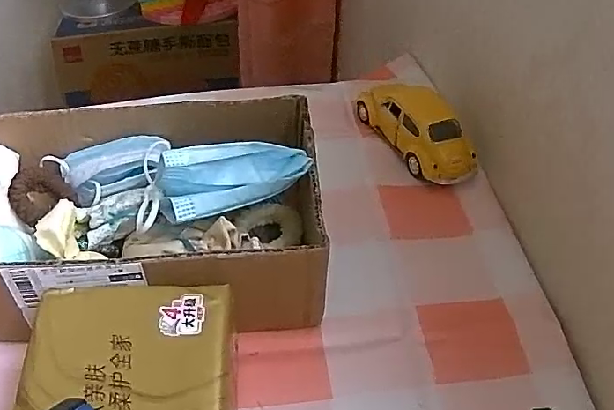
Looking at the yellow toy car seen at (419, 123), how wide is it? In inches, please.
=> 2.0 in
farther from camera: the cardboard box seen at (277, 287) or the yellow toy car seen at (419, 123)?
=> The yellow toy car
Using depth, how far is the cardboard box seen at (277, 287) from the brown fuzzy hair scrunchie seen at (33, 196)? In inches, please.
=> 6.5 in
